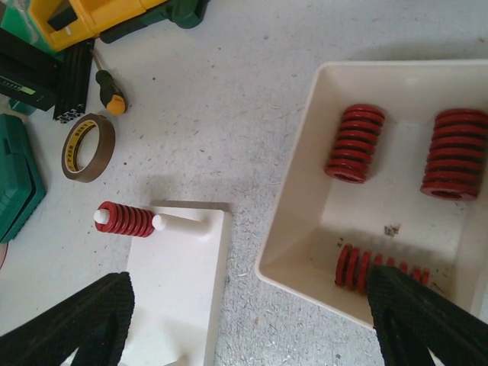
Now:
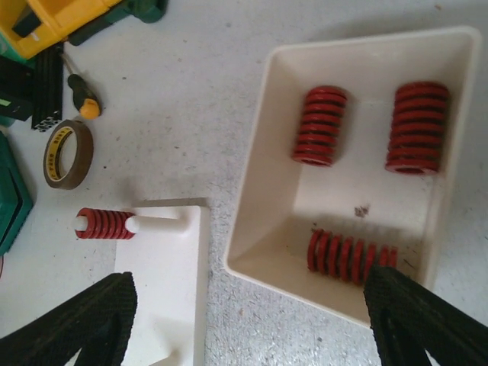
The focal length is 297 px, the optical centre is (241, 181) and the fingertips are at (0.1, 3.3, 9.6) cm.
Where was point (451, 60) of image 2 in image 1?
out of view
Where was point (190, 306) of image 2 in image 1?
[204, 311]
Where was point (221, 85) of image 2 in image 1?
[254, 94]
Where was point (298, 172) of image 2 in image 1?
[328, 186]
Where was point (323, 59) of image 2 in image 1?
[370, 78]
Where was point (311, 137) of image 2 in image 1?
[347, 152]
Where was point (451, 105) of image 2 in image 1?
out of view
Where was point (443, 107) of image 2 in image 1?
[485, 134]
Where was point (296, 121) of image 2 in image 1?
[333, 136]
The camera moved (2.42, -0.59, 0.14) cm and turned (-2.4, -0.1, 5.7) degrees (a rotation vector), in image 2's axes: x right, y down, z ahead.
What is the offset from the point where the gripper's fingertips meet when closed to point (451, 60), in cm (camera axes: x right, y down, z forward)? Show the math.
Match in image 1: out of view, so can't triangulate
Depth ≈ 15.2 cm
Right of the camera ≈ 10.9 cm
Down from the camera ≈ -6.3 cm
From the fingertips = (right, down, depth) - fingertips = (10.9, -6.3, 15.2) - (0.1, 3.3, 9.6) = (10.8, -9.6, 5.6) cm
Would closing now pinch that exact spot? no
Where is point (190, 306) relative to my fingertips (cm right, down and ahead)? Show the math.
Match in image 1: (204, 311)
Lens distortion: small
Without the rotation = (204, 311) rotated by (2.4, 0.1, -5.7) degrees = (217, 299)
Parallax in x = 217 - 190 = 27 px
Pixels from centre = 217 - 241 = -24 px
Depth = (focal length * move right - pixels from centre * move ahead) / parallax = (297 * 2.42 - (-24) * 0.14) / 27 = (718.74 - (-3.36)) / 27 = 722.1 / 27 = 26.7 cm
Right of the camera = (x - centre x) * depth / focal length = (190 - 241) * 26.7 / 297 = -4.6 cm
Down from the camera = (y - centre y) * depth / focal length = (306 - 181) * 26.7 / 297 = 11.2 cm
From the fingertips = (right, down, depth) - fingertips = (-4.6, 11.2, 26.7) - (0.1, 3.3, 9.6) = (-4.7, 7.9, 17.1) cm
Would closing now pinch that exact spot? no
